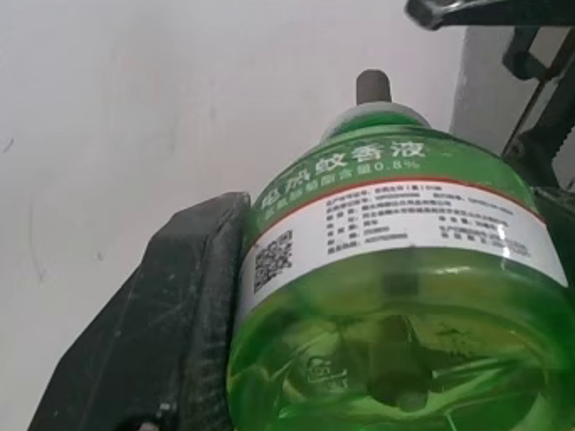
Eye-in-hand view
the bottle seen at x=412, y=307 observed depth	6.7 centimeters
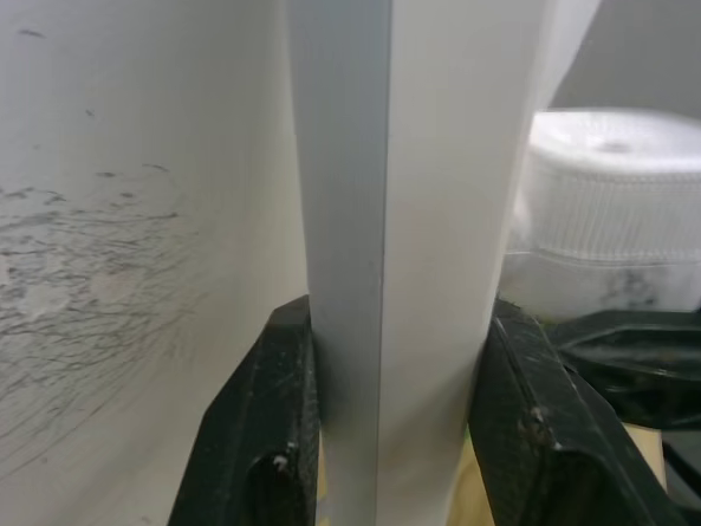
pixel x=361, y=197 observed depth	6.1 centimeters
